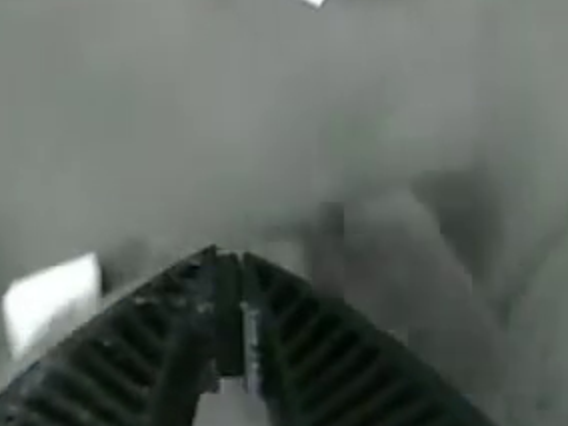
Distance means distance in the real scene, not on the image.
the spot at pixel (101,419) → the spot at pixel (295,359) length:
24 mm
measured distance the spot at pixel (147,335) to the spot at pixel (93,413):
15 mm
the spot at pixel (93,413) range from camera:
98 mm
the spot at pixel (295,359) depth estimate:
110 mm
camera depth of the spot at pixel (327,351):
111 mm
depth of the spot at pixel (147,335):
111 mm
